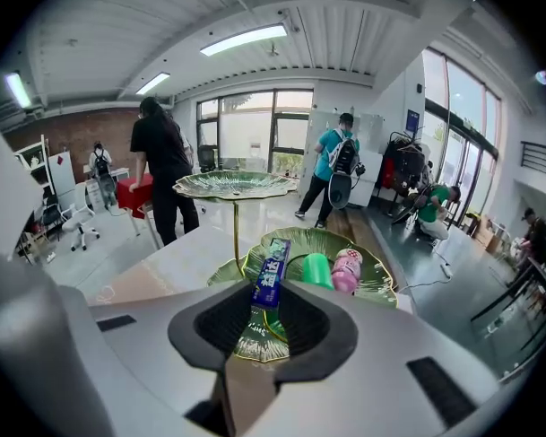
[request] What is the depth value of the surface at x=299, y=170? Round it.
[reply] 127 in
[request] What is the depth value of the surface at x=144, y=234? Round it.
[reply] 57 in
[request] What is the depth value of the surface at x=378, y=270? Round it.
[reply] 7 in
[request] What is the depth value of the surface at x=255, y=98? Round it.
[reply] 109 in
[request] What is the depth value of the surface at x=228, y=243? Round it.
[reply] 18 in
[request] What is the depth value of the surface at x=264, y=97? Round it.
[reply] 106 in
